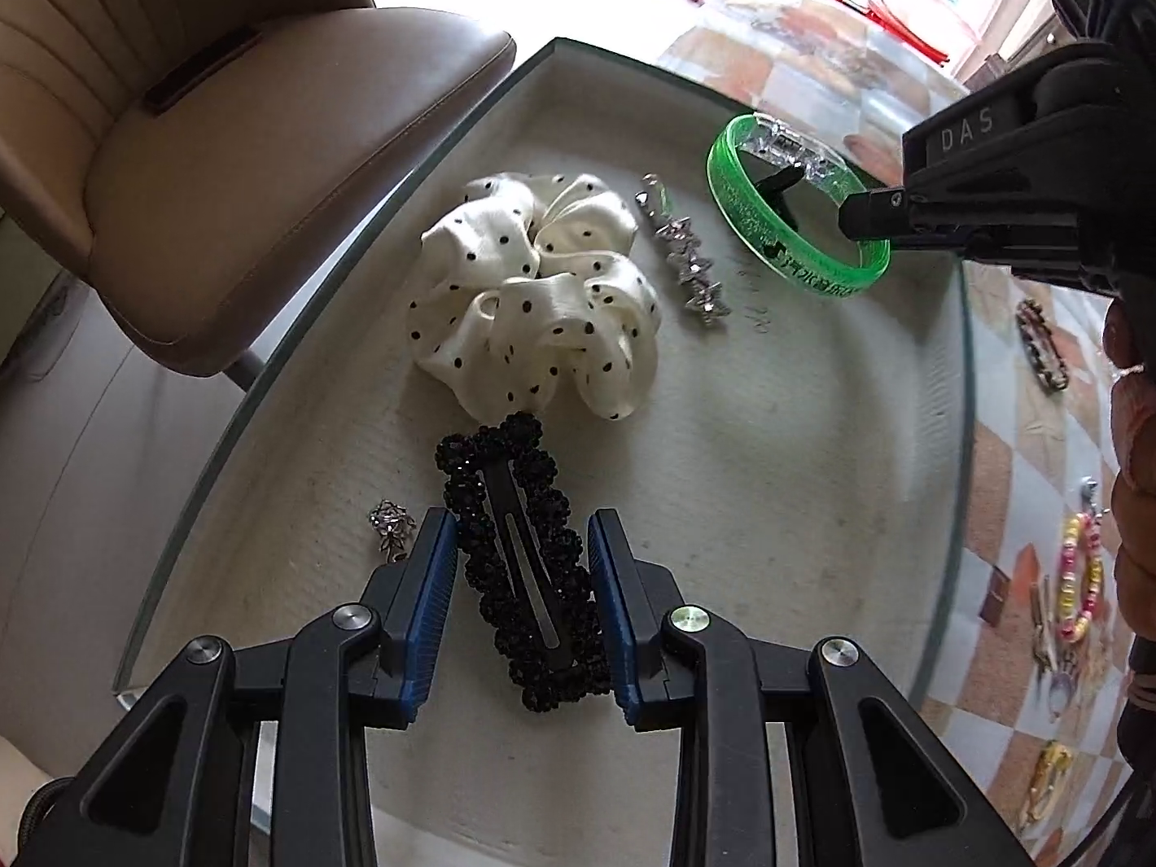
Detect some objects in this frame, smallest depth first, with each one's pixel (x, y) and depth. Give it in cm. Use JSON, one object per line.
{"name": "white polka dot scrunchie", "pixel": [529, 286], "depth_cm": 12.3}
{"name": "black beaded hair clip", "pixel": [517, 540], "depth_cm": 12.7}
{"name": "green plastic bracelet", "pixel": [777, 244], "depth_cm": 13.4}
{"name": "silver hair clip", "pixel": [396, 528], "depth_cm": 13.8}
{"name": "silver hair clip", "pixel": [682, 246], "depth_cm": 16.9}

